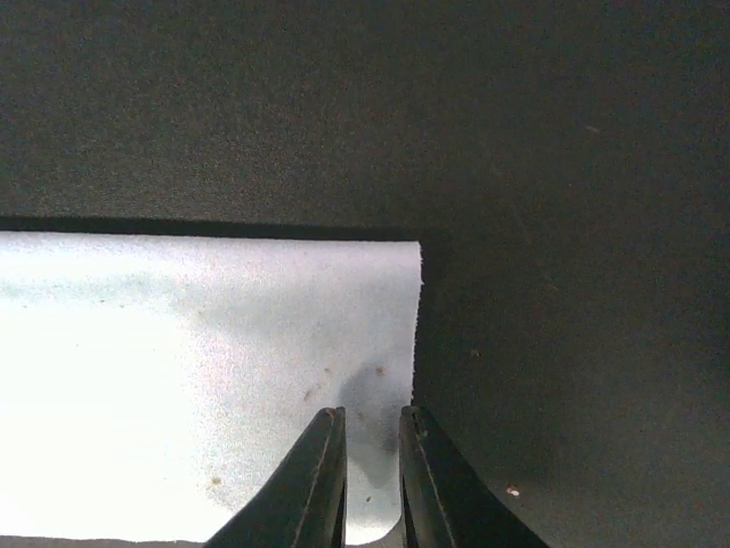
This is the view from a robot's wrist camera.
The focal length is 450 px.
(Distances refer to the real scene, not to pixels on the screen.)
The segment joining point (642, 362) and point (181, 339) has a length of 10cm.
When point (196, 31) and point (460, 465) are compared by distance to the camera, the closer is point (460, 465).
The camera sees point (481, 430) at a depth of 10cm.
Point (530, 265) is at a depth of 10cm.
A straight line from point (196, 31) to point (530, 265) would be 8cm long.
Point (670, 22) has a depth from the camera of 9cm.
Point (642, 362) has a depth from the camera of 10cm.
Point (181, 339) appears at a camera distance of 9cm.
